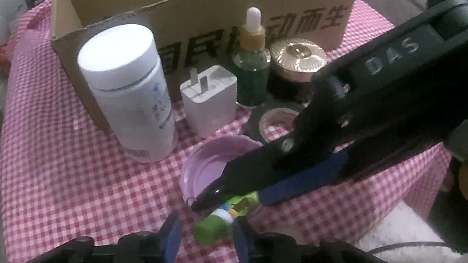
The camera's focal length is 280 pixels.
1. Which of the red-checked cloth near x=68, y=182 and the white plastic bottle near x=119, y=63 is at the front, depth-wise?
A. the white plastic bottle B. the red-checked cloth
A
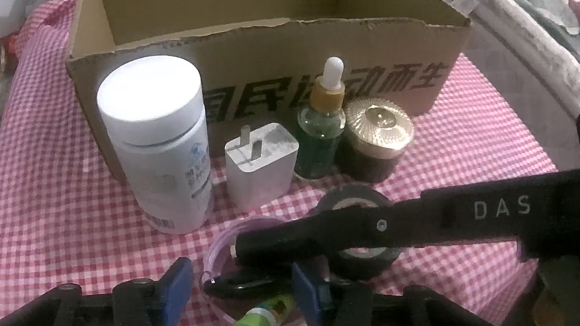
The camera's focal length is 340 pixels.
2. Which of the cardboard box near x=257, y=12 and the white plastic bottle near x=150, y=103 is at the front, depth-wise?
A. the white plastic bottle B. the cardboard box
A
